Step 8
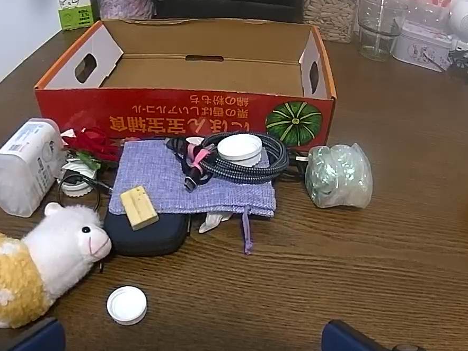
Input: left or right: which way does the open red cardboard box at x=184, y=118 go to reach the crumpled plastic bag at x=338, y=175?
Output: Right.
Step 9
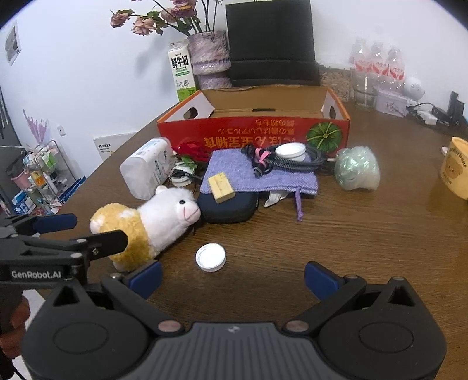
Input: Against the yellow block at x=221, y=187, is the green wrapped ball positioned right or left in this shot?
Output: Right.
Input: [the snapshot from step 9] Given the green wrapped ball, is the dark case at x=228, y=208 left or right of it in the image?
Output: Left.
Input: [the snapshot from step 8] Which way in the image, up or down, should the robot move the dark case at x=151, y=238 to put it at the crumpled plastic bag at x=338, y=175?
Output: Up.
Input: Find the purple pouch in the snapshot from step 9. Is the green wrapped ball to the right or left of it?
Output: Right.
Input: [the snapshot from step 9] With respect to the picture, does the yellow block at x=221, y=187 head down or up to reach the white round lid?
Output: Down.
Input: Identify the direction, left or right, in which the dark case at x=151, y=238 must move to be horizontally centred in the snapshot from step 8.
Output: Right.
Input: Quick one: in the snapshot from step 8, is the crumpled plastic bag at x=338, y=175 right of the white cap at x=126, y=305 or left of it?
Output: Right.
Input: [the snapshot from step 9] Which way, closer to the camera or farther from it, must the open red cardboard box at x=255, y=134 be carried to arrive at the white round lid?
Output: Closer.
